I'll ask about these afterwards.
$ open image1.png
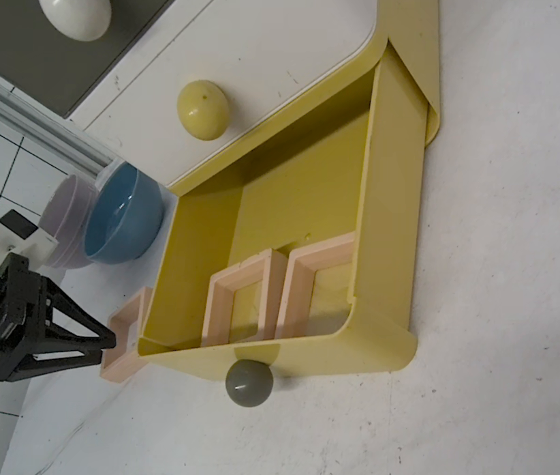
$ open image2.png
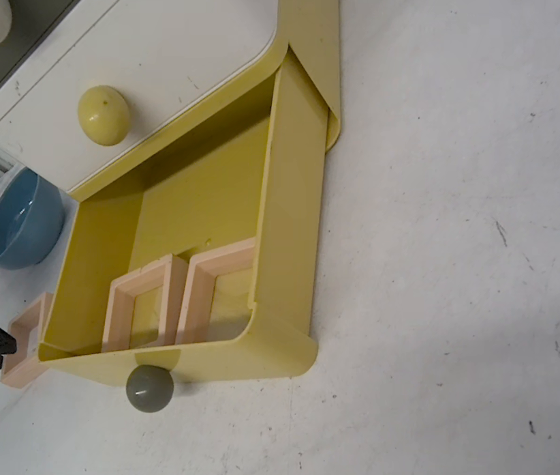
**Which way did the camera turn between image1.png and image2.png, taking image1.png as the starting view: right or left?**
right

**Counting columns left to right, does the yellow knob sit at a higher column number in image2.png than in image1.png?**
no

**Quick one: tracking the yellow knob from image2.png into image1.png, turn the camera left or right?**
right

